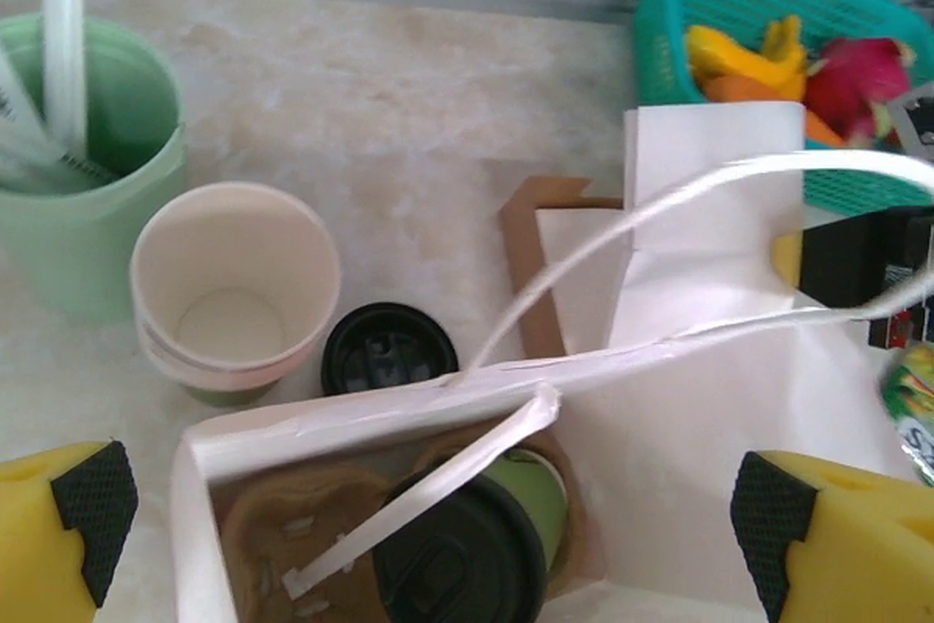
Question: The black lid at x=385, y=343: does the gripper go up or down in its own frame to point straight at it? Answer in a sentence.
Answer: In the gripper's frame, the vertical direction toward the black lid at x=385, y=343 is down.

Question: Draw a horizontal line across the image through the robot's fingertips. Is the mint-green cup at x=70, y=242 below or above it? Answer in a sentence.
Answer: In the image, the mint-green cup at x=70, y=242 is above the robot's fingertips.

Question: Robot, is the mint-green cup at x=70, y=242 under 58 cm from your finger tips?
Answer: Yes

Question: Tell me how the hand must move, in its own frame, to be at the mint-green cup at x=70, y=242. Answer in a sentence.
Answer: The fingertips will meet the mint-green cup at x=70, y=242 after a gripper-frame move of 6.8 in to the left, 1.9 in down and 7.5 in forward.

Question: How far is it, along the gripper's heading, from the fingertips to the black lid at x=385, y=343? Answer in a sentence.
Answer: Along the tool axis, the black lid at x=385, y=343 sits beyond the tool tip by 11.0 in.

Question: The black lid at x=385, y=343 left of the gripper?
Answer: Yes

